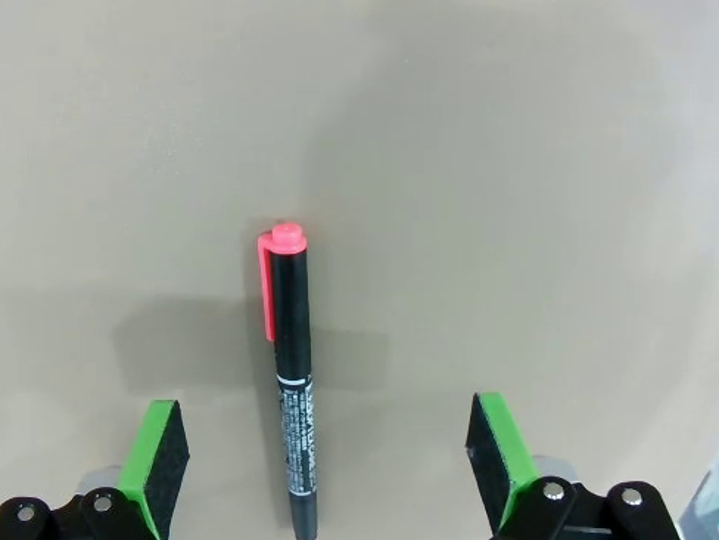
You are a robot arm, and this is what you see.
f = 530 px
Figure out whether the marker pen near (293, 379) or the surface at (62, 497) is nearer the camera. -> The marker pen near (293, 379)
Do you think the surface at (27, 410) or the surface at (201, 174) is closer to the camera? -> The surface at (201, 174)
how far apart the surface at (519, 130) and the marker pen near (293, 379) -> 10cm
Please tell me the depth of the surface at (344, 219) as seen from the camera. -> 15cm
